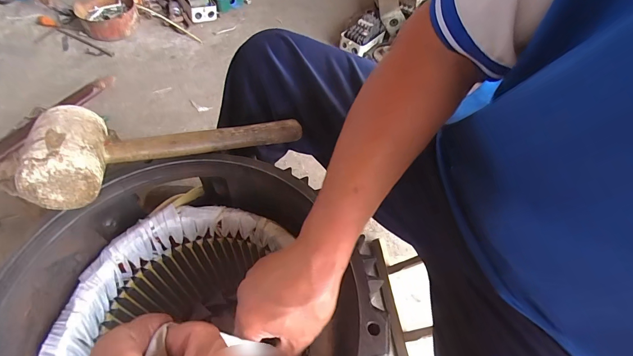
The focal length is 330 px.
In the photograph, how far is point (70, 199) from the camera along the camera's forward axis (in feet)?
1.030

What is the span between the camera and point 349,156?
296 mm

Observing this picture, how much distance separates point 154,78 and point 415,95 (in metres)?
1.046

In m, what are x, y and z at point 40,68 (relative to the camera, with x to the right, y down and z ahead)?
(-0.978, -0.387, 1.130)

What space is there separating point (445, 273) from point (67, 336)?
0.422 m

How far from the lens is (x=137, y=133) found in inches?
35.09

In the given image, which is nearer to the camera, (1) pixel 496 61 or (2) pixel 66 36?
(1) pixel 496 61

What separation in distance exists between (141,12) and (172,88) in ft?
1.520

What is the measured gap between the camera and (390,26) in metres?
1.175

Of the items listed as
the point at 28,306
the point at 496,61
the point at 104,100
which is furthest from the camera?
the point at 104,100

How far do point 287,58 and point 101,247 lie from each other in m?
0.339

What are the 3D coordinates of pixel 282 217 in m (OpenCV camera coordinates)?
(-0.045, 0.052, 0.427)

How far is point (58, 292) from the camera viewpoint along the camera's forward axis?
1.202 ft

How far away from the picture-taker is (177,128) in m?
0.959

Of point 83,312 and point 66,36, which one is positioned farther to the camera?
point 66,36

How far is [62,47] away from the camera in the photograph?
111.7 cm

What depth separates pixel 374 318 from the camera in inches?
11.67

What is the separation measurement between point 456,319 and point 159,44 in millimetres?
1294

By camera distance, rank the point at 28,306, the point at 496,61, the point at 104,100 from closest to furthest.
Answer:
the point at 496,61 → the point at 28,306 → the point at 104,100

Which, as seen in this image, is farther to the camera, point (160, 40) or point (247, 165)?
point (160, 40)

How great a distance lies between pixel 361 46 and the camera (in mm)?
1128

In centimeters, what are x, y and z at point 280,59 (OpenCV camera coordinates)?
(-4.8, -15.8, 43.4)

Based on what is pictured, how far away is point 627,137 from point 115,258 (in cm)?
48.5
